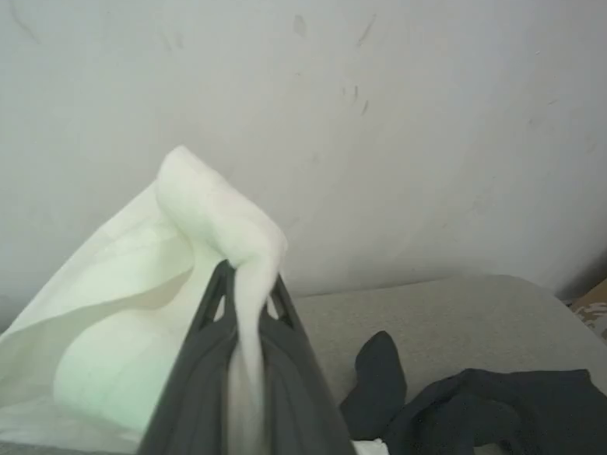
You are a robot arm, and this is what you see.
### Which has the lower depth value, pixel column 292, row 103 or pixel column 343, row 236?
pixel column 292, row 103

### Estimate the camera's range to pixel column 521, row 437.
37.7 centimetres

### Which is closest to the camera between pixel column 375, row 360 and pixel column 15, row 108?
pixel column 15, row 108

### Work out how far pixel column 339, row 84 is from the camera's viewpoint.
34.0 centimetres

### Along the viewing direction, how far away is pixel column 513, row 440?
37.1 centimetres

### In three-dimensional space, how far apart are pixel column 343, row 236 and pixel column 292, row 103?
21.8 centimetres

